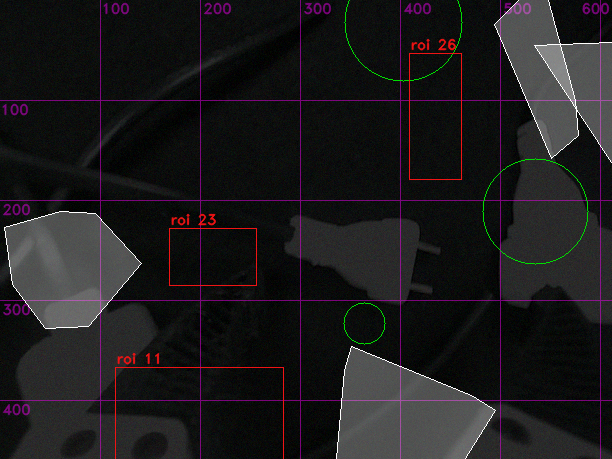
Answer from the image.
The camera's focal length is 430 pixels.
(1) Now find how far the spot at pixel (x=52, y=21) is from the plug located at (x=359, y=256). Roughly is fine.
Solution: approx. 103mm
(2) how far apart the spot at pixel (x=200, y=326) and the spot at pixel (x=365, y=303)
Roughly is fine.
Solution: approx. 55mm
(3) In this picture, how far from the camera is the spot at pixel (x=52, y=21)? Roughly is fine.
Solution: approx. 115mm
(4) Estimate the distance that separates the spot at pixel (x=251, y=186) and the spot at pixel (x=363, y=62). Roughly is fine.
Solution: approx. 54mm
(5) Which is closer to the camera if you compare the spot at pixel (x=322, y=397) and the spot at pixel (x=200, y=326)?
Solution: the spot at pixel (x=200, y=326)
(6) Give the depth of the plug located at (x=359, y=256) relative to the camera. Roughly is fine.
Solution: approx. 117mm
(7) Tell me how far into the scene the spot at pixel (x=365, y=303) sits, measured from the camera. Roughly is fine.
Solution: approx. 134mm
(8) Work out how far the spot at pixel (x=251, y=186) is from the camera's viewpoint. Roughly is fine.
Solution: approx. 126mm
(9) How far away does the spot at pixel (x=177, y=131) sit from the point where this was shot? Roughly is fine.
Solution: approx. 122mm
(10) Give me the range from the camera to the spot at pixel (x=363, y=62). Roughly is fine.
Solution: approx. 137mm
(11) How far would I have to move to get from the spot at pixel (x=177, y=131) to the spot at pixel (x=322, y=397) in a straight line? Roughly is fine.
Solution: approx. 88mm
